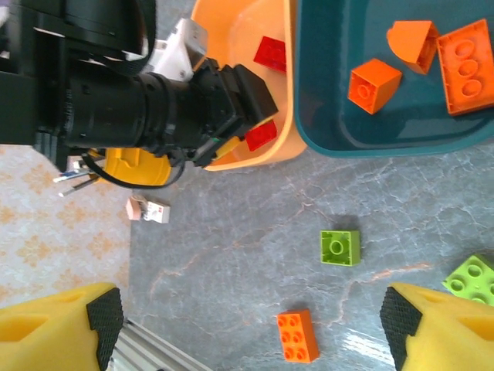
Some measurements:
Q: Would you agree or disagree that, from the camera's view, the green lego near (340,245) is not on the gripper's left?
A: agree
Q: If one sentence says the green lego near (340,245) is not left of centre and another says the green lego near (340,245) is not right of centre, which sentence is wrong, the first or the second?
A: the second
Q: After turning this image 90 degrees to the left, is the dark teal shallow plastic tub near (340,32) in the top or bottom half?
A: top
